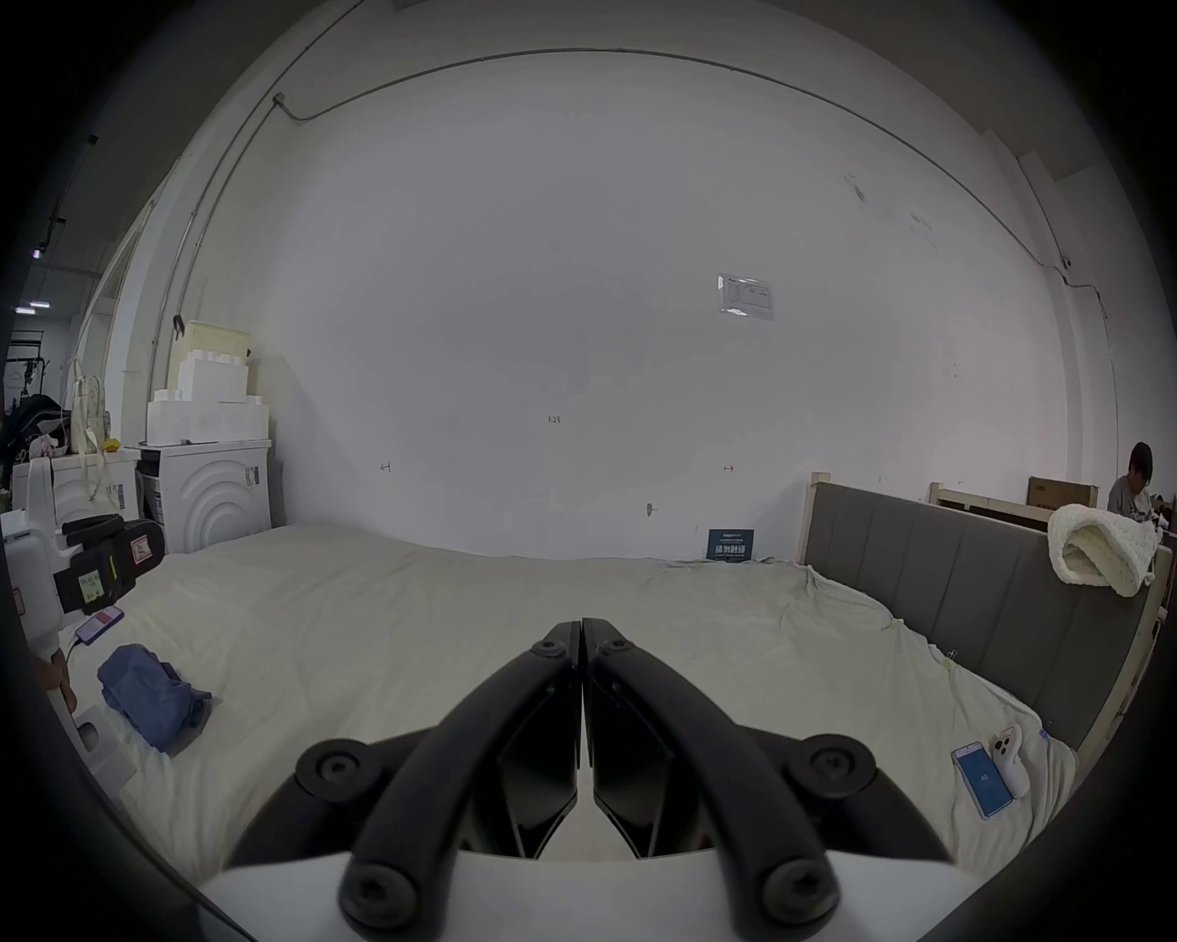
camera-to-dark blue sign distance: 45.5 in.
